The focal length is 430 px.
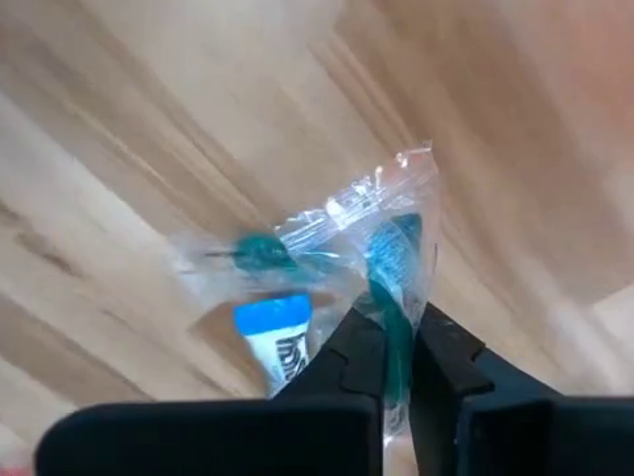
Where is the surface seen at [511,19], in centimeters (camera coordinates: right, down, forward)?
(6.9, -7.8, 14.5)

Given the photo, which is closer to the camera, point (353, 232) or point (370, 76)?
point (370, 76)

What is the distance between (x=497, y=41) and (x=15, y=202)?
0.216m

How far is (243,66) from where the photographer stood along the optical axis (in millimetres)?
166

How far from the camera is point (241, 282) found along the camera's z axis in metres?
0.210

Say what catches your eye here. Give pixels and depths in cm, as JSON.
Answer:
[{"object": "light blue-and-white sweet", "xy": [272, 332], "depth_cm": 19.2}]

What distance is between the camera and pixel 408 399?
8.8 centimetres

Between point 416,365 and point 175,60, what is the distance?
5.76 inches

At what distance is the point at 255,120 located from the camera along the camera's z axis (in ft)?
0.572

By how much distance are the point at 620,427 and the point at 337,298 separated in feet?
0.570

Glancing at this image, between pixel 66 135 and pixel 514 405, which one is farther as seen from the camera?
pixel 66 135

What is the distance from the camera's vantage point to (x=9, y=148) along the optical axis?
7.64 inches

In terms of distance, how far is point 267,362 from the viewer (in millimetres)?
201

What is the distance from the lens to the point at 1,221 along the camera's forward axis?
0.211m

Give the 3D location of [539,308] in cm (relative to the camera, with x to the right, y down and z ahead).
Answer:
(10.7, 3.4, 19.6)

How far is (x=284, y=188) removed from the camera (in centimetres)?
18.5

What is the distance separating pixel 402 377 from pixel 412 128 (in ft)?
0.356

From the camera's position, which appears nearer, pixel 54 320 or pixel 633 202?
pixel 633 202
